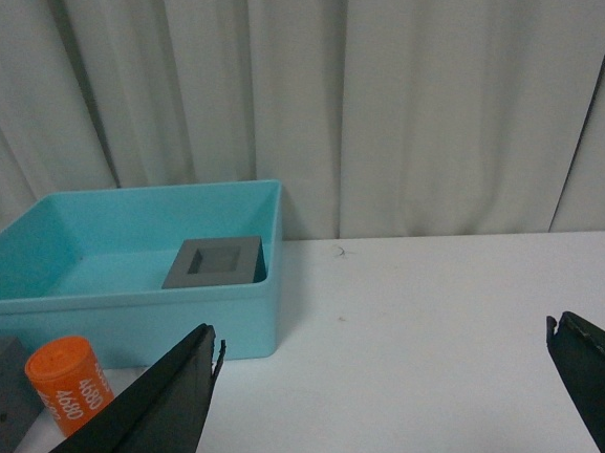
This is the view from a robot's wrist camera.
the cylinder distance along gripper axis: 5.6 inches
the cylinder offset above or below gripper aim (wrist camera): Down by 7.5 inches
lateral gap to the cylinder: Left by 8.5 inches
